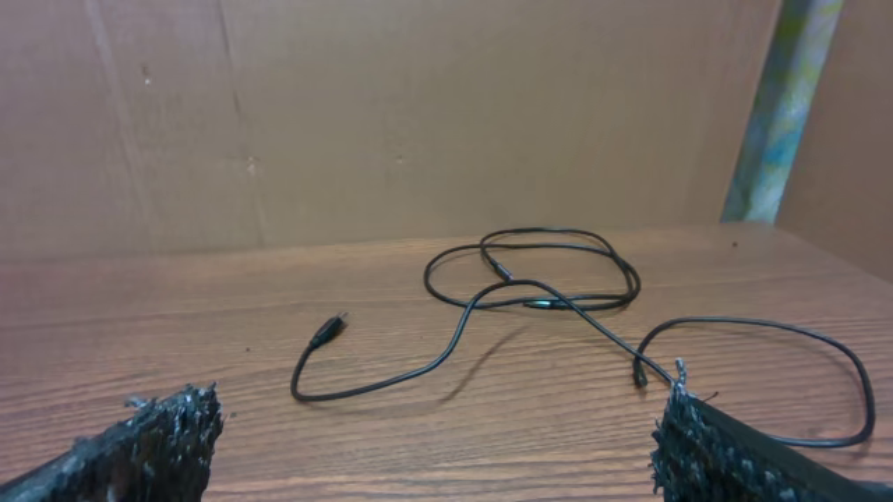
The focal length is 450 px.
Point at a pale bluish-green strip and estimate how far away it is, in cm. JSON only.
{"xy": [784, 113], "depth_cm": 63.2}
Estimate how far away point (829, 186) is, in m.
0.58
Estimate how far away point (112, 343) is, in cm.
42.8
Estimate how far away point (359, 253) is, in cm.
60.2
